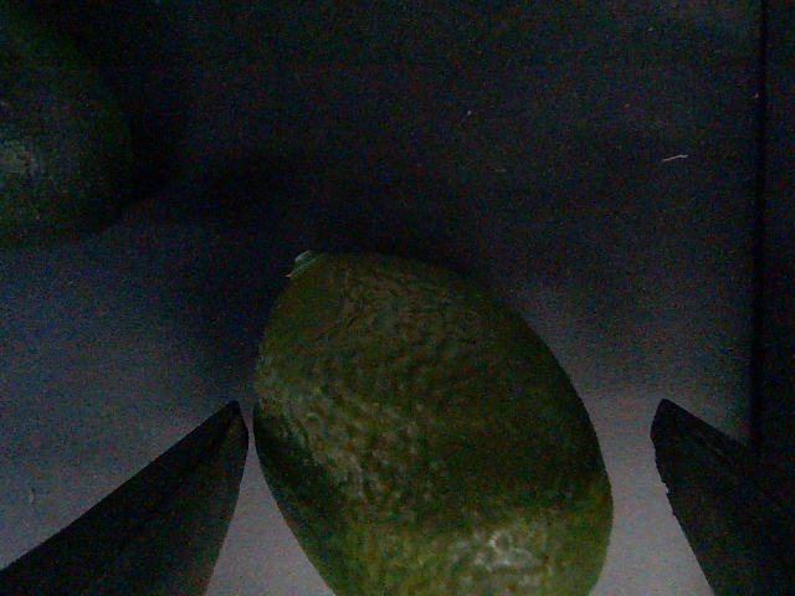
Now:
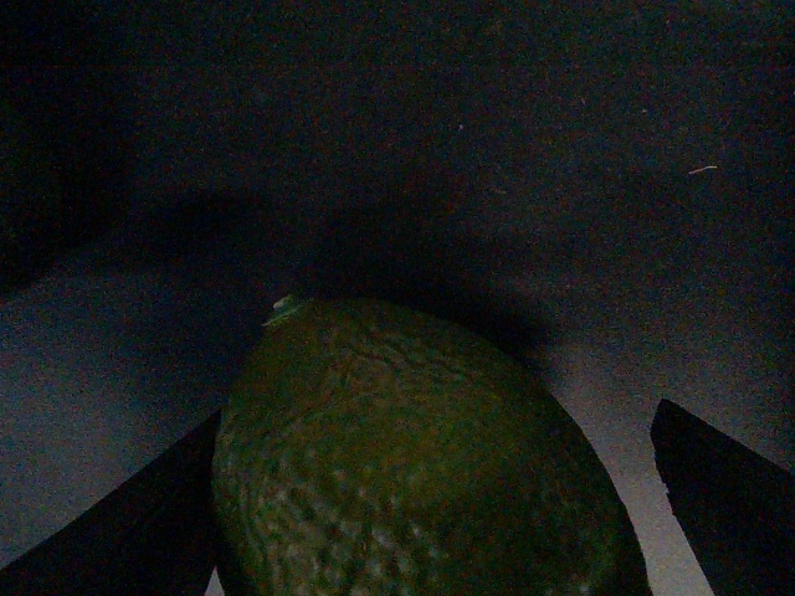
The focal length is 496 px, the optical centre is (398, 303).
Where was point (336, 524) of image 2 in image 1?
[358, 405]
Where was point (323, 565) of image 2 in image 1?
[350, 436]
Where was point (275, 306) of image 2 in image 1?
[296, 259]
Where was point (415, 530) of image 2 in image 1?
[421, 408]
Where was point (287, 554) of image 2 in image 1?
[322, 427]
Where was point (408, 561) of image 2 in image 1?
[415, 429]
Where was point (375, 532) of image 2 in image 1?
[391, 408]
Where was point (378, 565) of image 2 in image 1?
[393, 431]
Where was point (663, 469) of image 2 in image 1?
on the gripper
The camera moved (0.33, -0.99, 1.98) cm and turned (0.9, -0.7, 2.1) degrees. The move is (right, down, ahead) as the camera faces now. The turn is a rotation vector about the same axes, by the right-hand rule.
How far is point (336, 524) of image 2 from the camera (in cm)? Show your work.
In image 1: (358, 405)
Lens distortion: small
With the camera's turn undone = (358, 405) rotated by (-0.9, 0.7, -2.1) degrees = (368, 414)
Disparity in y = 414 - 524 = -110 px
Pixels from centre = 414 - 303 = 111 px
Depth = (focal length * move down - pixels from centre * move ahead) / disparity = (496 * (-0.99) - 111 * 1.98) / (-110) = (-491.04 - 219.78) / (-110) = -710.82 / (-110) = 6.5 cm
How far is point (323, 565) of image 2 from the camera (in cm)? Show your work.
In image 1: (350, 436)
Lens distortion: small
With the camera's turn undone = (350, 436) rotated by (-0.9, 0.7, -2.1) degrees = (361, 446)
Disparity in y = 446 - 565 = -119 px
Pixels from centre = 446 - 303 = 143 px
Depth = (focal length * move down - pixels from centre * move ahead) / disparity = (496 * (-0.99) - 143 * 1.98) / (-119) = (-491.04 - 283.14) / (-119) = -774.18 / (-119) = 6.5 cm
